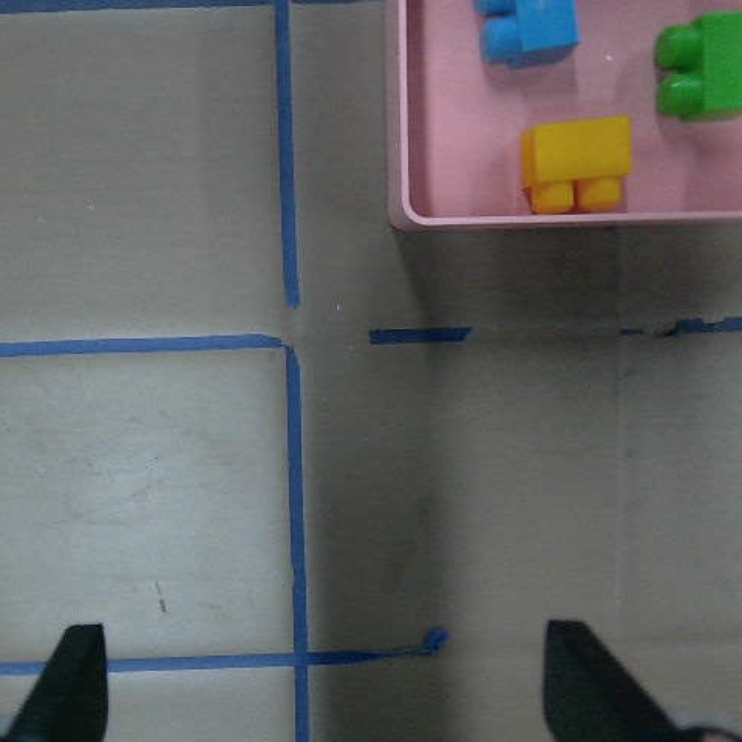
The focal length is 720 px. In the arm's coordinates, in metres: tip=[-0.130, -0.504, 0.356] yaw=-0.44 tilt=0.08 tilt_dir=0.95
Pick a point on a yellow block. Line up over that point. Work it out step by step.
Yellow block: pixel (575, 161)
Going straight down, the gripper lands at: (287, 435)
Gap right in the image ~ 0.193 m
Gap up in the image ~ 0.182 m
Image right, in the arm's axes = (cos(yaw), sin(yaw)) = (cos(-0.44), sin(-0.44)) = (0.905, -0.426)
Image up, in the arm's axes = (-sin(yaw), cos(yaw)) = (0.426, 0.905)
Move = gap right * image right + gap up * image up = 0.193 * (0.905, -0.426) + 0.182 * (0.426, 0.905) = (0.252, 0.082) m
New position = tip + move = (-0.130, -0.504) + (0.252, 0.082) = (0.122, -0.422) m
Distance to move = sqrt(0.252**2 + 0.082**2) = 0.265 m
Already lined up (within 0.02 m)? 0.265 >= 0.02, so no
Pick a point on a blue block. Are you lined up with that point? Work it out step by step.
Blue block: pixel (524, 31)
Going straight down, the gripper lands at: (287, 435)
Gap right in the image ~ 0.160 m
Gap up in the image ~ 0.266 m
Image right, in the arm's axes = (cos(yaw), sin(yaw)) = (cos(-0.44), sin(-0.44)) = (0.905, -0.426)
Image up, in the arm's axes = (-sin(yaw), cos(yaw)) = (0.426, 0.905)
Move = gap right * image right + gap up * image up = 0.160 * (0.905, -0.426) + 0.266 * (0.426, 0.905) = (0.258, 0.173) m
New position = tip + move = (-0.130, -0.504) + (0.258, 0.173) = (0.128, -0.331) m
Distance to move = sqrt(0.258**2 + 0.173**2) = 0.311 m
Lined up (within 0.02 m)? 0.311 >= 0.02, so no
